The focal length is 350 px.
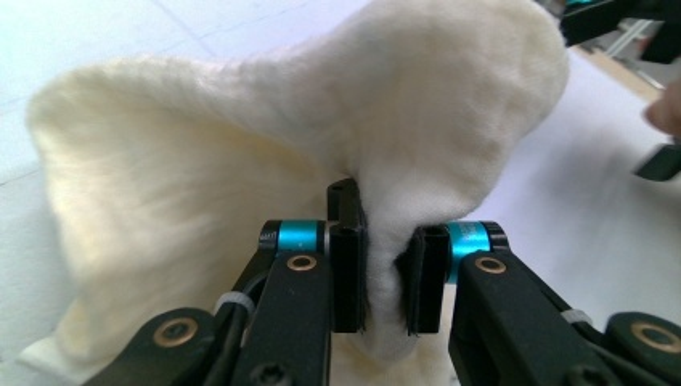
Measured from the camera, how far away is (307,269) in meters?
0.070

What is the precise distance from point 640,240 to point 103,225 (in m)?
0.282

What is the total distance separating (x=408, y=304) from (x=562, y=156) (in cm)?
21.3

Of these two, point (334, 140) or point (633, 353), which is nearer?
point (633, 353)

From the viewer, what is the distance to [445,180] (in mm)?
85

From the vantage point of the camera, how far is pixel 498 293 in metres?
0.064

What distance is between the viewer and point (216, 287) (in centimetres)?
11.1

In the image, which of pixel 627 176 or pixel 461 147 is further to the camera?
pixel 627 176

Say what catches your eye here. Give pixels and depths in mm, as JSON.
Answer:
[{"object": "cloth", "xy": [241, 161], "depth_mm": 124}]

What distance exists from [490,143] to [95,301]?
0.104 m

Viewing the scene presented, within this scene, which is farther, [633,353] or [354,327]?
[354,327]

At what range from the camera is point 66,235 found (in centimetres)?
9.7

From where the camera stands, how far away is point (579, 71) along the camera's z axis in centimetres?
33.2

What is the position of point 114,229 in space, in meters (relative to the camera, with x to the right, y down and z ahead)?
(-0.064, 0.010, 0.099)

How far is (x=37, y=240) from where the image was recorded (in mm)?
115

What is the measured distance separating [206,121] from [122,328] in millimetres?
66

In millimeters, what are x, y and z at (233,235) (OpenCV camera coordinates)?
(-37, 15, 121)

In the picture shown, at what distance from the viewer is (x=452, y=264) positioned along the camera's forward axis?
82 mm
